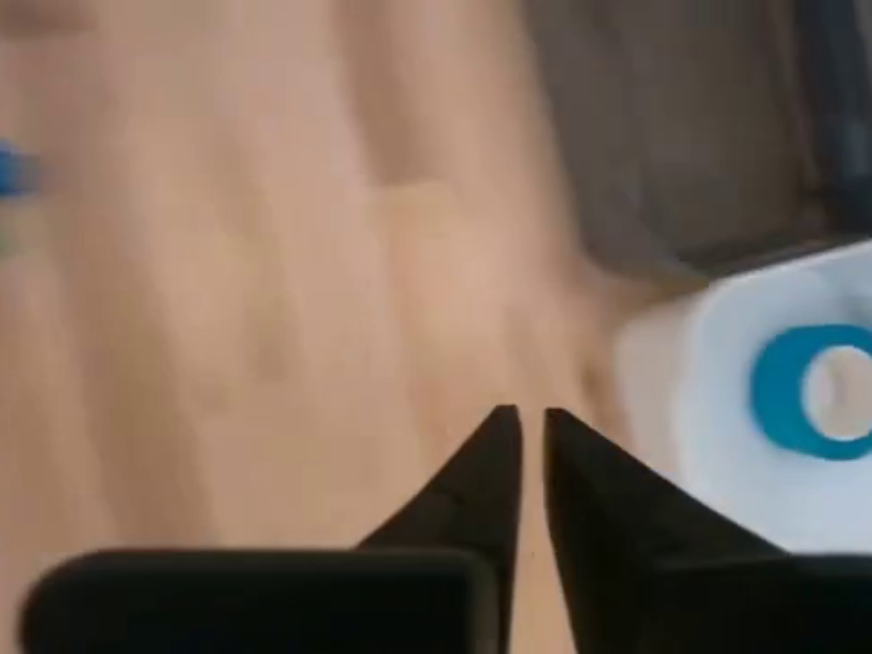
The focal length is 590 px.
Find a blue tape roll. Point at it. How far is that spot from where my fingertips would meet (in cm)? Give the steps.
Where the fingertips would meet: pixel (534, 430), depth: about 10.9 cm
Blue tape roll: pixel (789, 355), depth: about 27.2 cm
Forward = object depth - fingertip depth = 27.2 - 10.9 = 16.3 cm
Right of the fingertips: about 13.3 cm
Down from the fingertips: about -0.7 cm
Total distance = sqrt(forward^2 + right^2 + down^2) = sqrt(16.3^2 + 13.3^2 + (-0.7)^2) = 21.0 cm
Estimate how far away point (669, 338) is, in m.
0.225
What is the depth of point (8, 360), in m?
0.232
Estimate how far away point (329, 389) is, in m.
0.253
